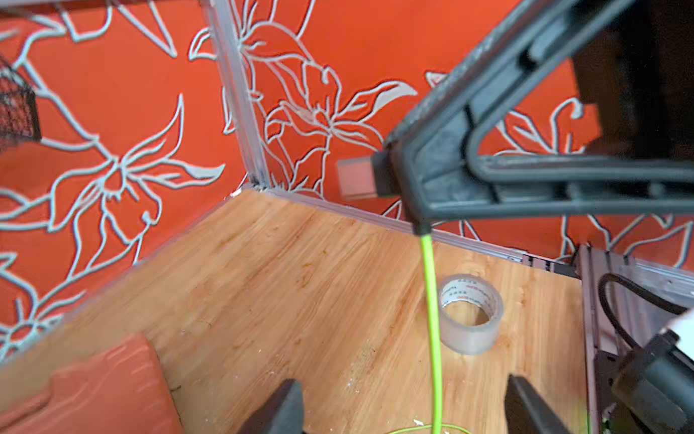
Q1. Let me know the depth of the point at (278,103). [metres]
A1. 0.749 metres

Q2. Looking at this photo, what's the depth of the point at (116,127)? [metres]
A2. 0.599 metres

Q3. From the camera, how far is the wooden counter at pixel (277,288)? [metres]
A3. 0.570 metres

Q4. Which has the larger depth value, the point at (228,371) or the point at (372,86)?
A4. the point at (372,86)

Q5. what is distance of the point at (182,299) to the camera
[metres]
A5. 0.572 metres

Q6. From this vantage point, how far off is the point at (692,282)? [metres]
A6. 0.481 metres

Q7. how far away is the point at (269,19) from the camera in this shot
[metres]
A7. 0.652 metres

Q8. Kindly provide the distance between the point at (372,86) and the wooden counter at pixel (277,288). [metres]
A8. 0.369 metres

